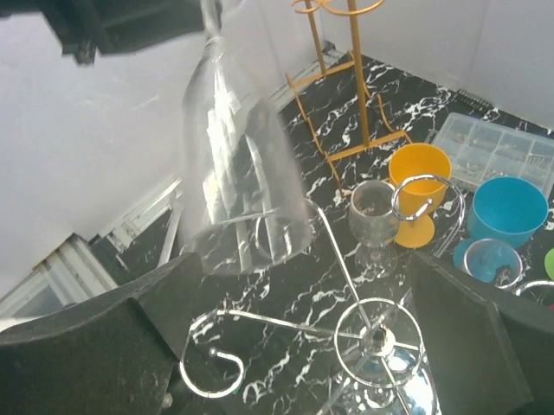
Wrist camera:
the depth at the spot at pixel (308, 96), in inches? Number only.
33.5

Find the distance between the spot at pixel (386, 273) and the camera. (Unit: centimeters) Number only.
58.7

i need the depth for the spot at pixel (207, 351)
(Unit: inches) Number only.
23.2

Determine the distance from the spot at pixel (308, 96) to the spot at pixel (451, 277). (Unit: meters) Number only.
0.795

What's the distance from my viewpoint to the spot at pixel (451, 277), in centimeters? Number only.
10.5

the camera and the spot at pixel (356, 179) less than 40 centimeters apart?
no

